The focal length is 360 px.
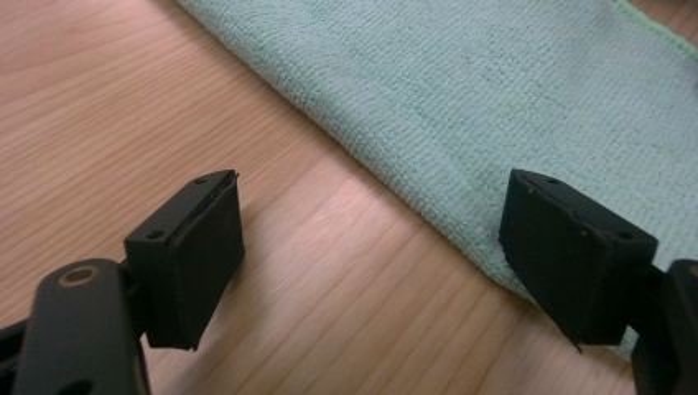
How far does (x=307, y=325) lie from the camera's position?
9.5 cm

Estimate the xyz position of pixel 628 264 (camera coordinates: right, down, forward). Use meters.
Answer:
(0.048, 0.011, 0.061)

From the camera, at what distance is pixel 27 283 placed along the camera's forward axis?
9.6 cm

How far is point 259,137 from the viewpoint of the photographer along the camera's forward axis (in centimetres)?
11.7

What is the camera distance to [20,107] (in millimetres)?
118

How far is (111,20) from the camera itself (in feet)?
0.440

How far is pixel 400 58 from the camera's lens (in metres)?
0.121

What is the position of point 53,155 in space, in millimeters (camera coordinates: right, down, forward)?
(-93, -13, 111)

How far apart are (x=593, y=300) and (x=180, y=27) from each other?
15.4 cm

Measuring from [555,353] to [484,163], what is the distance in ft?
0.179

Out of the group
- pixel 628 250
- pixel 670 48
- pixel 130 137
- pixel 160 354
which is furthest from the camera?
pixel 670 48

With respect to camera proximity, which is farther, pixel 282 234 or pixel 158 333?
pixel 282 234

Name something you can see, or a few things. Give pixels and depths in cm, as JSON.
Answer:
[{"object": "towel", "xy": [494, 91], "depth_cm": 11.7}]

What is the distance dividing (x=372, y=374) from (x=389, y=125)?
6.8 centimetres

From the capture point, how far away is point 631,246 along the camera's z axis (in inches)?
2.36

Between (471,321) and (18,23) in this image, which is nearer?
(471,321)

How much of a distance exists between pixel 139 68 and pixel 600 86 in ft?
0.532

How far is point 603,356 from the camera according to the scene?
0.095m
